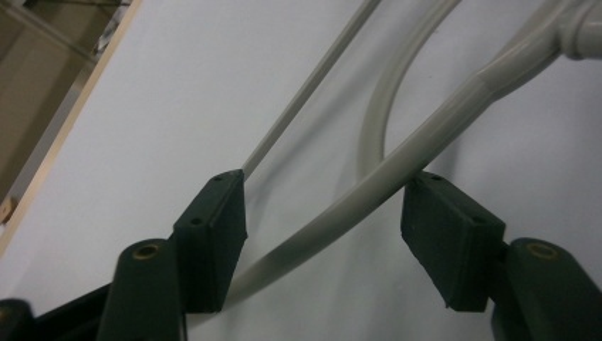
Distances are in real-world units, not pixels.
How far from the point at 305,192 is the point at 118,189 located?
0.591ft

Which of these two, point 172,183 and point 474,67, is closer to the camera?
point 474,67

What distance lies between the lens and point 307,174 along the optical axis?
0.173 meters

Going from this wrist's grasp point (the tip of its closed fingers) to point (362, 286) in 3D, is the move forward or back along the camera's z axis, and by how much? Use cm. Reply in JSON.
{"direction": "forward", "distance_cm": 2.3}

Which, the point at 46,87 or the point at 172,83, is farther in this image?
the point at 46,87

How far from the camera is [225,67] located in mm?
250

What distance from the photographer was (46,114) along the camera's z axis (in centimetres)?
121.0

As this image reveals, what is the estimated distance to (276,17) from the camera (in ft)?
0.797

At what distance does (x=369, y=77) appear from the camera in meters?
0.177

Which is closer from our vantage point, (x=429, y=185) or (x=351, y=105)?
(x=429, y=185)

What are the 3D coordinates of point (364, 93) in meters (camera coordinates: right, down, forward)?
(0.036, -0.044, 0.175)

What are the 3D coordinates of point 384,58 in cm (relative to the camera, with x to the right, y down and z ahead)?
(4.8, -6.5, 17.8)

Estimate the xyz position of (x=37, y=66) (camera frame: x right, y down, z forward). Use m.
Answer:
(-0.991, -0.392, 1.148)

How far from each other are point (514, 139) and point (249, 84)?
169 millimetres

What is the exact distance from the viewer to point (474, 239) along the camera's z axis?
2.69 inches

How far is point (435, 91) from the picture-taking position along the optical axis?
15.5cm

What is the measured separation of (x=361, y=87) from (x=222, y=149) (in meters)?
0.103

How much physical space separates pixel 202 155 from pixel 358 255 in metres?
0.135

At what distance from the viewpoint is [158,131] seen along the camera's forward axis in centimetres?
26.2

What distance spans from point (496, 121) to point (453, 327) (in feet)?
0.290

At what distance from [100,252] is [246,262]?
0.142 meters

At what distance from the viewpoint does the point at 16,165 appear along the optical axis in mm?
1176

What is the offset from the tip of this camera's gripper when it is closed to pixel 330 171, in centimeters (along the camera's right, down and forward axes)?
(0.6, -0.7, 5.3)

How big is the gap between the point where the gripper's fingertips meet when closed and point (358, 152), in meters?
0.053

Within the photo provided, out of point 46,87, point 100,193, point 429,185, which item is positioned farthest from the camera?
point 46,87

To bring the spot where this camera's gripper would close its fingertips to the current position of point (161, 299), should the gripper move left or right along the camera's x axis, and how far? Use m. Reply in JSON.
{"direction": "left", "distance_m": 0.035}

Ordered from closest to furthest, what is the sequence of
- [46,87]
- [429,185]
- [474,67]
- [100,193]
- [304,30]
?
[429,185] → [474,67] → [304,30] → [100,193] → [46,87]
